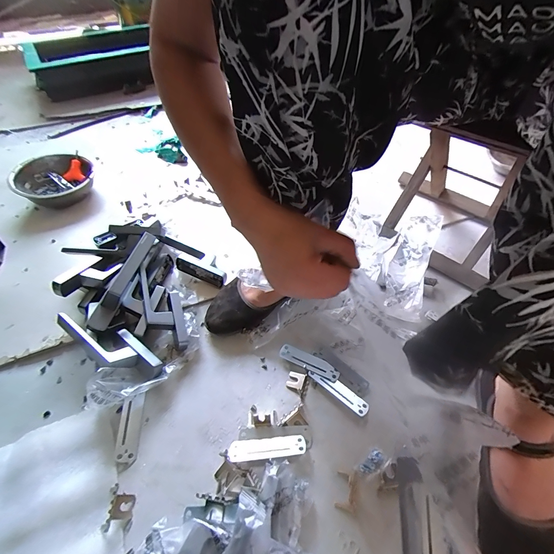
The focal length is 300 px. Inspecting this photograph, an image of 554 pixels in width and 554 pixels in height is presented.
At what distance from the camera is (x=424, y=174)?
59.7 centimetres

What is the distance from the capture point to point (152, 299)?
513 mm

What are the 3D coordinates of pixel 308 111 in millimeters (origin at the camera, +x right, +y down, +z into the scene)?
(24, -127, 230)

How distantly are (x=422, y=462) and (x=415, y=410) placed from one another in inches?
1.64

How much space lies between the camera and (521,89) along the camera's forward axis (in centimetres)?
33.5

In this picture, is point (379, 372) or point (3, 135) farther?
point (3, 135)

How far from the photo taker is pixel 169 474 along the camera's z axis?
0.38m

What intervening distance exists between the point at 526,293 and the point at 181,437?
1.377 feet

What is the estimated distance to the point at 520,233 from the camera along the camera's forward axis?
209 mm

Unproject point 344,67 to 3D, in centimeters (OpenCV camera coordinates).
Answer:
(4.5, -14.1, 20.2)

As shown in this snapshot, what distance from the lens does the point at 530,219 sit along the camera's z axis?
0.20m

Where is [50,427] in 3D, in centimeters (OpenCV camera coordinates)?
(-30.6, 20.4, 40.7)

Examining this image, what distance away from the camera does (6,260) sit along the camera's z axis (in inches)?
23.95

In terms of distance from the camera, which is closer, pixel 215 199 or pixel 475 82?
pixel 475 82

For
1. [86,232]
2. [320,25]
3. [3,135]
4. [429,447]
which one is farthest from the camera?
[3,135]

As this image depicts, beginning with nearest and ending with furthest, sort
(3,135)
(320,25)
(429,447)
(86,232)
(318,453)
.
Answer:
1. (320,25)
2. (429,447)
3. (318,453)
4. (86,232)
5. (3,135)

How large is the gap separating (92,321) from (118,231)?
18.0 centimetres

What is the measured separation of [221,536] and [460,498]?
235mm

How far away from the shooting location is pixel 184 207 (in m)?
0.74

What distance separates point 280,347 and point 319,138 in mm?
333

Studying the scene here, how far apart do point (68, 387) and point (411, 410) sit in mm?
482

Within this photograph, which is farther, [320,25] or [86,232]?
[86,232]

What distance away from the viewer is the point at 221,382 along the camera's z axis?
45.7cm
